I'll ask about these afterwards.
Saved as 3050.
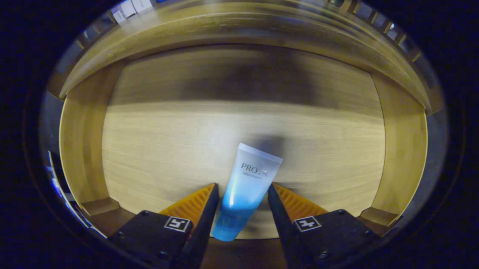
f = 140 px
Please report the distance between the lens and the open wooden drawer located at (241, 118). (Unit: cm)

14.3 centimetres

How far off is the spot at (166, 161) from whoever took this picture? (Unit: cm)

14.2 centimetres

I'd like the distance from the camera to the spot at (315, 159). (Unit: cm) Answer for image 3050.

14.0 centimetres

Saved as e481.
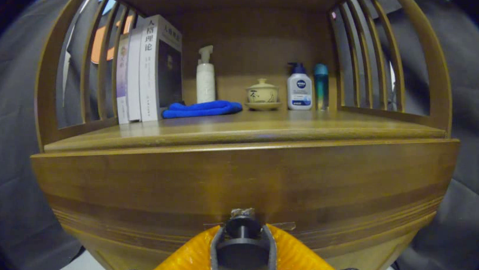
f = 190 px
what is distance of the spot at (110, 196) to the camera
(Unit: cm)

13.6 centimetres

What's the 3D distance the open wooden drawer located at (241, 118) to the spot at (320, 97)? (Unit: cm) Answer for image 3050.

10.3 centimetres

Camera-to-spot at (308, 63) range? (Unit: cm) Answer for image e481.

45.3 centimetres

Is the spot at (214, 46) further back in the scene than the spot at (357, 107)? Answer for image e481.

yes

